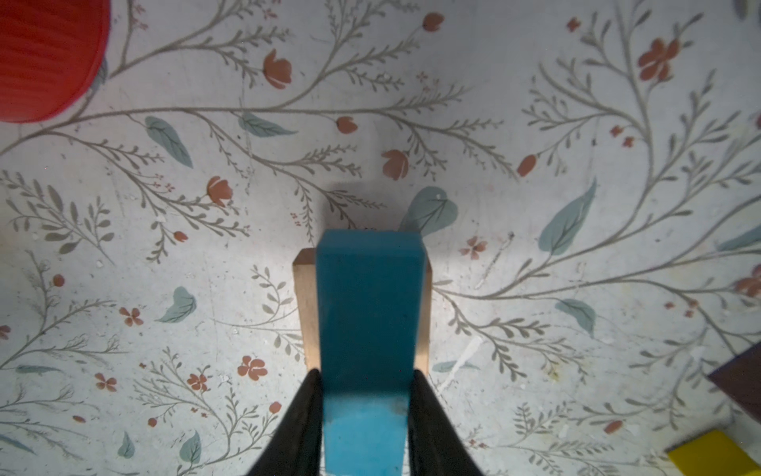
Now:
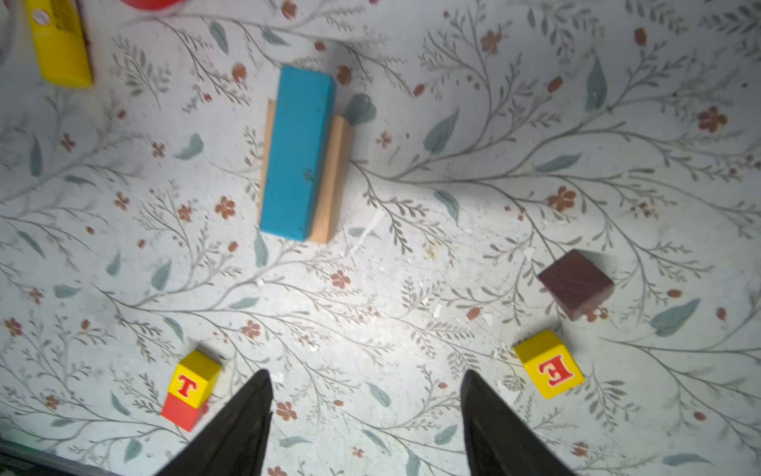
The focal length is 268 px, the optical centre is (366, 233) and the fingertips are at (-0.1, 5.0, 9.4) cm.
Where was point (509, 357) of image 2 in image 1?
[660, 461]
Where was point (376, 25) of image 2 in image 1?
[442, 70]
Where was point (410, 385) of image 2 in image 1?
out of view
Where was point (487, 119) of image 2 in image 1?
[644, 190]
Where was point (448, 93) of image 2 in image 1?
[578, 161]
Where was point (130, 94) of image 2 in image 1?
[58, 251]
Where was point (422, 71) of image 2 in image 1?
[531, 134]
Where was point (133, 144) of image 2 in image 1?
[92, 315]
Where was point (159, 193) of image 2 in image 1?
[154, 366]
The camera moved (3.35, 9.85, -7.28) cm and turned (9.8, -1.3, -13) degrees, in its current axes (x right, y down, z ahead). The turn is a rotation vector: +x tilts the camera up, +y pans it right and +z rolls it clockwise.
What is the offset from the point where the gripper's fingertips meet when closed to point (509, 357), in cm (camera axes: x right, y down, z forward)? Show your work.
Match in image 1: (660, 461)
Lens distortion: small
Corrected for the turn = (660, 461) rotated by (-9.8, 1.3, 13) degrees = (661, 646)
Parallax in y = 646 − 357 = 289 px
Pixels from centre = 646 − 233 = 413 px
Depth = (focal length × move down − pixels from centre × move ahead) / parallax = (268 × 9.85 − 413 × (-7.28)) / 289 = (2639.8 − (-3006.64)) / 289 = 5646.44 / 289 = 19.5 cm
Right of the camera ≈ 10.4 cm
Down from the camera ≈ 8.5 cm
From the fingertips = (right, down, depth) − fingertips = (10.4, 8.5, 19.5) − (-0.1, 5.0, 9.4) = (10.5, 3.5, 10.1) cm
Between the fingers? no
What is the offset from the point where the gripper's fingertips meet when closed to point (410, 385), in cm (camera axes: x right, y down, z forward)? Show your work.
Match in image 1: out of view, so can't triangulate
Depth ≈ 21.3 cm
Right of the camera ≈ 3.5 cm
Down from the camera ≈ 11.3 cm
From the fingertips = (right, down, depth) − fingertips = (3.5, 11.3, 21.3) − (-0.1, 5.0, 9.4) = (3.6, 6.3, 11.9) cm
Between the fingers? no
